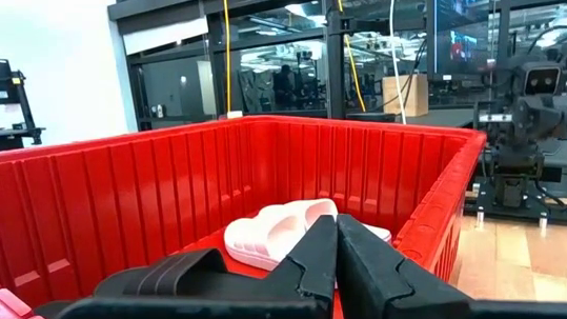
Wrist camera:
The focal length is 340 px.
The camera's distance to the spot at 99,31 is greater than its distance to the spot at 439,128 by 4.64 m.
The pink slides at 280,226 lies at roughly 0.53 m from the camera.
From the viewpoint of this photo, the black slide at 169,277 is 0.38 m away.
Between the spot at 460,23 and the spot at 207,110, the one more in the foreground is the spot at 460,23.
